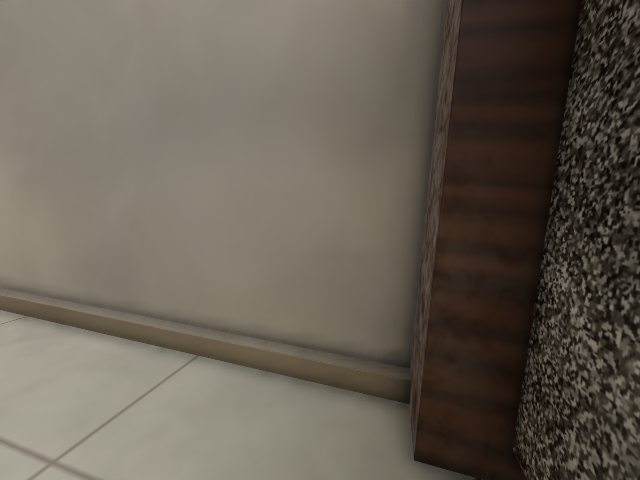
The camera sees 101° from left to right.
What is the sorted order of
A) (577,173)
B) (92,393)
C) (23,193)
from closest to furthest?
(577,173), (92,393), (23,193)

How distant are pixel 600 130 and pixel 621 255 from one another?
12.0 centimetres

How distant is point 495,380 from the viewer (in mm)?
353

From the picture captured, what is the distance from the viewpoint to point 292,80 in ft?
1.79

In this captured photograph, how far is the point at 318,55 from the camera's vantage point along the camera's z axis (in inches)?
20.71

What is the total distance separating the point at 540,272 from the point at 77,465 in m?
0.66

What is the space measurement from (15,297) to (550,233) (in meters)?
1.29

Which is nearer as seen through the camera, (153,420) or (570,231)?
(570,231)

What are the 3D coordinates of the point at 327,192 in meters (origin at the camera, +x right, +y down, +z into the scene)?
(0.015, -0.098, 0.549)

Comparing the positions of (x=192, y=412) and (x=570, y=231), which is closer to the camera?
(x=570, y=231)

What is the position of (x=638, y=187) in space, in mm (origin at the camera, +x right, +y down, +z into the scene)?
(243, -40, 203)

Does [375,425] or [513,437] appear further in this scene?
[375,425]

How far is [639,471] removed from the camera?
18.4 cm

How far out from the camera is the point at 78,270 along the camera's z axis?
2.521 feet

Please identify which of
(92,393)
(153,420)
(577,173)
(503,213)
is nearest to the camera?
(577,173)

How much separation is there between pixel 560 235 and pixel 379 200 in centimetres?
28.3

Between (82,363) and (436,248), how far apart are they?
75.8 centimetres

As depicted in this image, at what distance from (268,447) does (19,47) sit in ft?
3.89

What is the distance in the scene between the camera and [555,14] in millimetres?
297

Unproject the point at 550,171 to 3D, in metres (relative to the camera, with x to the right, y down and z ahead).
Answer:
(0.271, -0.081, 0.313)

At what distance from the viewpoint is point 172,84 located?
62.1cm

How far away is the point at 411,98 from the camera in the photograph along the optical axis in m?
0.49

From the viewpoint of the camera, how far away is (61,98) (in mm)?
718
